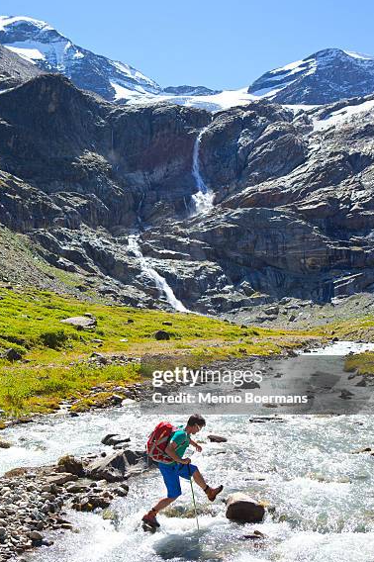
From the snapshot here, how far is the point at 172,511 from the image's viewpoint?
15801 millimetres

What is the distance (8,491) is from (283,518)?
8.74 meters

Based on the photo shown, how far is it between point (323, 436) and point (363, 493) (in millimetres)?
7635

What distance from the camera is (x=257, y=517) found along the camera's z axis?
15.0m

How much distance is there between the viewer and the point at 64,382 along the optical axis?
118 feet

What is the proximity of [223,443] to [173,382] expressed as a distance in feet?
72.8

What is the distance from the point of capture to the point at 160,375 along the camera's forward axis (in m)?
47.0

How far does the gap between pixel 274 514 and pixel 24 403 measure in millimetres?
19762

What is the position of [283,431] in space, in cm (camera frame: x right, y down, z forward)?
(511, 802, 2607)

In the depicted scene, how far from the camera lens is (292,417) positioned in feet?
98.8

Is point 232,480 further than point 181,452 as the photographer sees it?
Yes

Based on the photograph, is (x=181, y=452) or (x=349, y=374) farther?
(x=349, y=374)

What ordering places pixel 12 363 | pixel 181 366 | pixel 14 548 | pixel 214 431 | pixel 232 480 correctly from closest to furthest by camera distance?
pixel 14 548, pixel 232 480, pixel 214 431, pixel 12 363, pixel 181 366

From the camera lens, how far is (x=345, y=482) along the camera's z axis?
59.4 feet

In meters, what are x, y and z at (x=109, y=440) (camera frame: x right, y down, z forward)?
(-3.67, 7.56, 23.23)

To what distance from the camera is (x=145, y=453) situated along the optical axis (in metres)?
20.5

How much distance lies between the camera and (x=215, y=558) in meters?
12.8

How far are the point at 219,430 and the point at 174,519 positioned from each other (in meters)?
11.3

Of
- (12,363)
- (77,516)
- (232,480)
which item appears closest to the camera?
(77,516)

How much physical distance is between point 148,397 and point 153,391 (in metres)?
2.48

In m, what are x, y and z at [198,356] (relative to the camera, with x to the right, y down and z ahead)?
(1.40, 9.39, 60.75)

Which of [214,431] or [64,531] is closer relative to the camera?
[64,531]

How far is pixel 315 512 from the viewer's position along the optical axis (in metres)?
15.6
